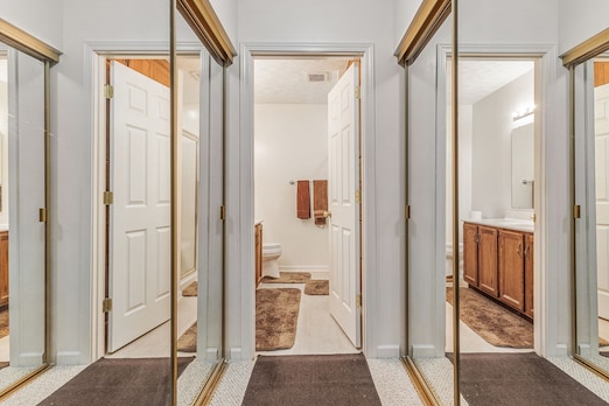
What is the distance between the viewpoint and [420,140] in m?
1.92

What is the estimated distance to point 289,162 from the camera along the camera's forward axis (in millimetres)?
4991

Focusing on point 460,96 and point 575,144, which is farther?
point 460,96

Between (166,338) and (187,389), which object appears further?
(187,389)

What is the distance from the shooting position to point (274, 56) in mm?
2281

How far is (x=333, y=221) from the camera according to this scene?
2.95 meters

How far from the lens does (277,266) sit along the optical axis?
4540 mm

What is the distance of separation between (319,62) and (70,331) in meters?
3.14

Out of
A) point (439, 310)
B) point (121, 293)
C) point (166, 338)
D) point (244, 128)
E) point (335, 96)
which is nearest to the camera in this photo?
point (121, 293)

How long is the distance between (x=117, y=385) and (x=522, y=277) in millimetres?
1324

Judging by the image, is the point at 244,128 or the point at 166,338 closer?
the point at 166,338

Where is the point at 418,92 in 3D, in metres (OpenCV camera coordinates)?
(0.65, -0.63, 1.94)

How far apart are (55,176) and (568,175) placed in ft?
4.00

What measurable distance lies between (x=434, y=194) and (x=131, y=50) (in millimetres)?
1423

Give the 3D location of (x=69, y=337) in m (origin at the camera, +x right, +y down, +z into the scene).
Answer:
(-0.58, 0.33, 0.93)

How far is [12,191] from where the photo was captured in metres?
0.73

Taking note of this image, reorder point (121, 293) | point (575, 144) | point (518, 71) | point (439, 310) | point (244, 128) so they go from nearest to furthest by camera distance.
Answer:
point (575, 144) → point (518, 71) → point (121, 293) → point (439, 310) → point (244, 128)

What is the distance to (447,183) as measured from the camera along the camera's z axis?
1.48m

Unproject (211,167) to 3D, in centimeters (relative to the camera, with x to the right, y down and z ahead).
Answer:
(-54, -21, 212)

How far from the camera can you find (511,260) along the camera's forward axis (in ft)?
3.89

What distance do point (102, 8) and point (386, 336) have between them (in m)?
2.14

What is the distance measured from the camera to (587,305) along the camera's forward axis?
2.62 feet

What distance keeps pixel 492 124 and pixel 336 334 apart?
6.46ft
